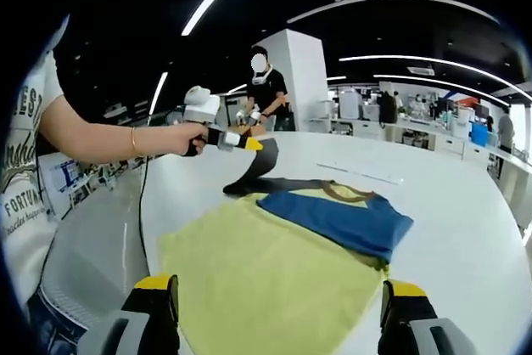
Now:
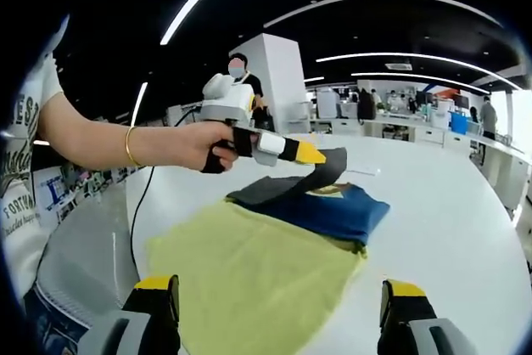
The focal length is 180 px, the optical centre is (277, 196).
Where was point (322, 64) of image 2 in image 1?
[344, 63]
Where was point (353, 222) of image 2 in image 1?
[377, 237]
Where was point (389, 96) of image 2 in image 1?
[411, 100]
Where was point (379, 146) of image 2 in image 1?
[401, 153]
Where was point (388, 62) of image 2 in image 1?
[410, 65]
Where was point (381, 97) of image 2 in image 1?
[403, 100]
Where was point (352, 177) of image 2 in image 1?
[375, 185]
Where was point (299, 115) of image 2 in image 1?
[321, 113]
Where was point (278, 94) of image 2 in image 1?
[300, 91]
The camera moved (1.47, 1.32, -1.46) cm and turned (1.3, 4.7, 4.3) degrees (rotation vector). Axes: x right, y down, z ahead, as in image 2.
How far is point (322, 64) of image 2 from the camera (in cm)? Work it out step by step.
In image 1: (344, 63)
Lens distortion: too large to triangulate
Depth by eye ≈ 445.1 cm
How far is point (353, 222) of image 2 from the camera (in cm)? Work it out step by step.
In image 1: (377, 237)
Lens distortion: too large to triangulate
Depth by eye ≈ 27.5 cm
